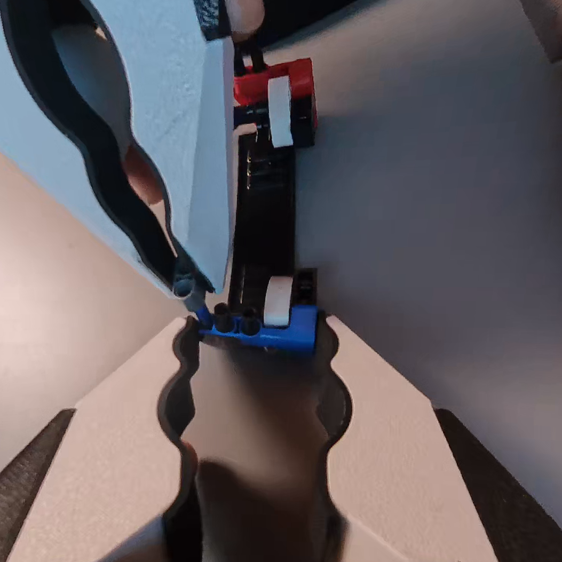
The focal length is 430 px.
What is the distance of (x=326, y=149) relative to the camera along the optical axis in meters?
0.196

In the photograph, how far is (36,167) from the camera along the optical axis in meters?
0.111

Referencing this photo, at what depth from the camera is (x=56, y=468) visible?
7.1 cm

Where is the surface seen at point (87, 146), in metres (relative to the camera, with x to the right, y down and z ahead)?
(-0.046, -0.030, 0.107)

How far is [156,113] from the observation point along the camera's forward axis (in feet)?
0.335

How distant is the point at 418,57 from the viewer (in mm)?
214

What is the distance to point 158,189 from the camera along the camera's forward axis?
0.148 meters

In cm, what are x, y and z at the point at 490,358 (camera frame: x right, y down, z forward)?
(7.0, 2.8, 14.6)

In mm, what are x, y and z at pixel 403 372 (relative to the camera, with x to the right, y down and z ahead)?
(42, 33, 147)

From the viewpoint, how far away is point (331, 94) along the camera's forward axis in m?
0.210

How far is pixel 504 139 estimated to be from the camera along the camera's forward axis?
0.617ft

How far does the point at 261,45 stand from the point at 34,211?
13.1cm

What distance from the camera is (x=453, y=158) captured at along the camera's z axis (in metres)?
0.187
